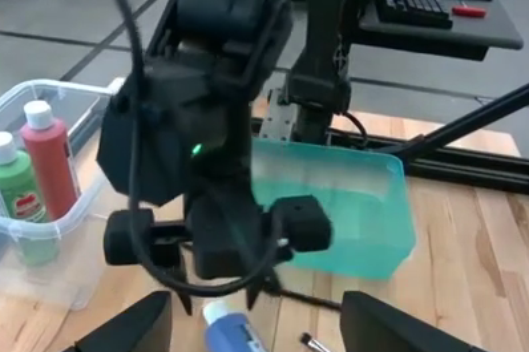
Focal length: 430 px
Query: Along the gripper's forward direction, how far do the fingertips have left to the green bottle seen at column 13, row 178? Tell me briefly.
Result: About 332 mm.
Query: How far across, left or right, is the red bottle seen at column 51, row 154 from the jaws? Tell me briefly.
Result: 198 mm left, approximately.
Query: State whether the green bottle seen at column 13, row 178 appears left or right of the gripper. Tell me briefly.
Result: Should be left.
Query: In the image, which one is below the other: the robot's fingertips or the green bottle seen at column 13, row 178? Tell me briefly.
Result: The robot's fingertips appear below the green bottle seen at column 13, row 178 in the image.
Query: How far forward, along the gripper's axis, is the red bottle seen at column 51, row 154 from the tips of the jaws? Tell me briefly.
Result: About 378 mm, forward only.
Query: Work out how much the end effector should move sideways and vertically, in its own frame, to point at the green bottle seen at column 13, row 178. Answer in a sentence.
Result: Move the gripper 222 mm left and 42 mm down.
